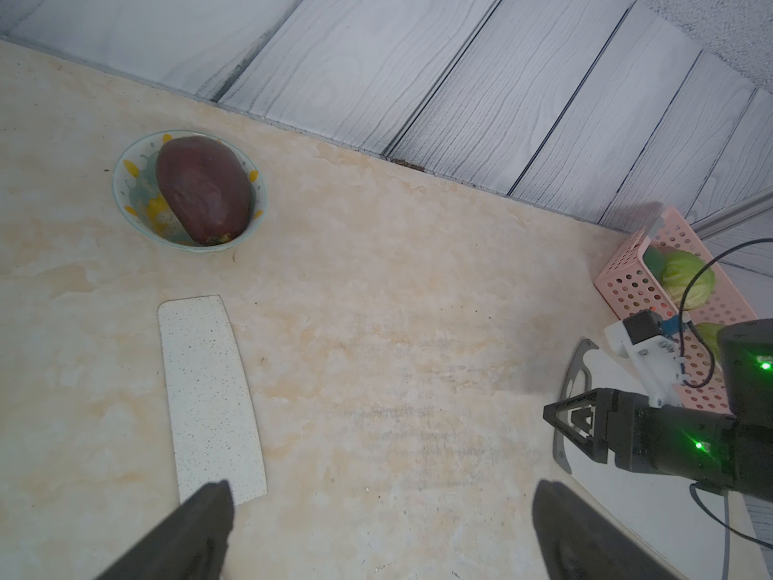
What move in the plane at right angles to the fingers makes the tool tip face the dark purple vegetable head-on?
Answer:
13.9 centimeters left, 4.8 centimeters up.
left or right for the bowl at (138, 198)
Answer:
Left.
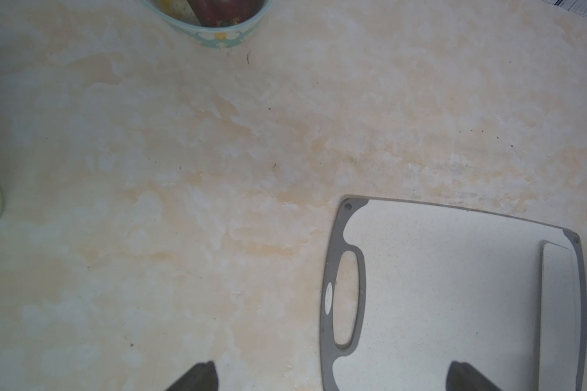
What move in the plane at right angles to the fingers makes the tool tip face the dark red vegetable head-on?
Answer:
8.0 centimeters left, 14.1 centimeters up.
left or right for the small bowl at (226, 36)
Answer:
Left.
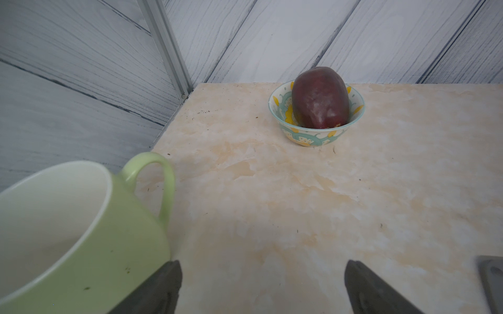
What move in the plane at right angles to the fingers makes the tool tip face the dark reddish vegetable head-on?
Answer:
7.4 centimeters right, 5.7 centimeters up.
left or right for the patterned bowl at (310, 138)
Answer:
Right.
